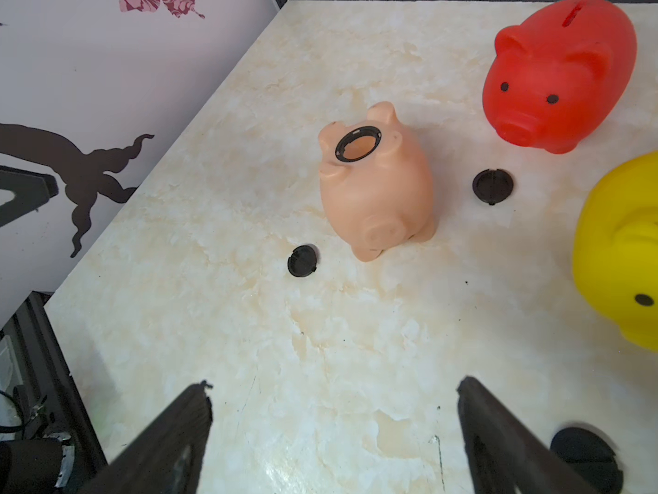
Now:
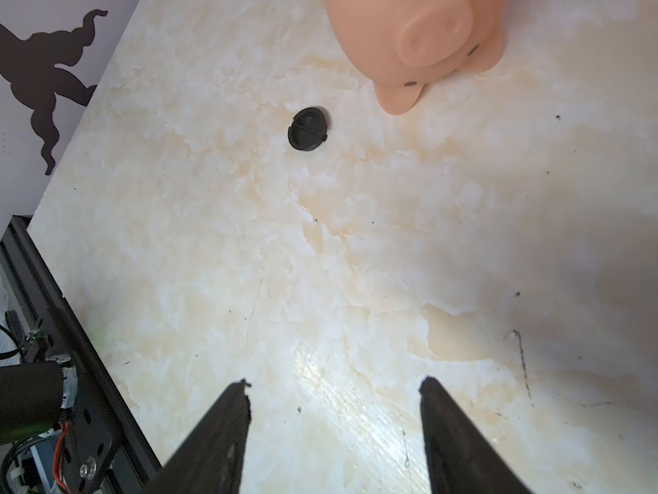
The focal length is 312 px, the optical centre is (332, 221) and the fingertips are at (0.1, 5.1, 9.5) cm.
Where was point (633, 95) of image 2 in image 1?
[508, 276]
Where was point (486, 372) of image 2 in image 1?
[416, 468]
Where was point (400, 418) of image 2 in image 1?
out of view
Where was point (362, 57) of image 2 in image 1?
[343, 232]
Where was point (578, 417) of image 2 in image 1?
out of view
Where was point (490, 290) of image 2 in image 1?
[421, 403]
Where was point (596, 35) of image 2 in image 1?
[489, 232]
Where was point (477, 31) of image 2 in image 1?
[411, 230]
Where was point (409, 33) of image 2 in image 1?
[369, 232]
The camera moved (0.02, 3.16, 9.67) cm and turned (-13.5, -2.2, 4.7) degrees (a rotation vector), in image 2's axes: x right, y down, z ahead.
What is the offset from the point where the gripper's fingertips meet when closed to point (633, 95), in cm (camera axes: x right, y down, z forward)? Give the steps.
Same point in image 1: (508, 276)
Lens distortion: small
With the camera's turn undone = (508, 276) rotated by (13.5, 2.2, -4.7) degrees = (524, 187)
Parallax in x = 524 - 633 = -109 px
Pixels from centre = 524 - 332 = 192 px
Depth = (focal length * move right - pixels from centre * move ahead) / parallax = (312 * 0.02 - 192 * 9.67) / (-109) = (6.24 - 1856.64) / (-109) = -1850.4 / (-109) = 17.0 cm
Right of the camera ≈ 16.5 cm
Down from the camera ≈ -6.4 cm
From the fingertips = (right, down, depth) - fingertips = (16.5, -6.4, 17.0) - (0.1, 5.1, 9.5) = (16.4, -11.5, 7.5) cm
Between the fingers? no
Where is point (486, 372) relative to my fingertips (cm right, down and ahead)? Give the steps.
Same point in image 1: (416, 468)
Lens distortion: small
With the camera's turn undone = (416, 468) rotated by (13.5, 2.2, -4.7) degrees = (432, 361)
Parallax in x = 432 - 486 = -54 px
Pixels from centre = 432 - 332 = 100 px
Depth = (focal length * move right - pixels from centre * move ahead) / parallax = (312 * 0.02 - 100 * 9.67) / (-54) = (6.24 - 967) / (-54) = -960.76 / (-54) = 17.8 cm
Right of the camera ≈ 8.8 cm
Down from the camera ≈ 8.0 cm
From the fingertips = (right, down, depth) - fingertips = (8.8, 8.0, 17.8) - (0.1, 5.1, 9.5) = (8.7, 2.9, 8.3) cm
Between the fingers? no
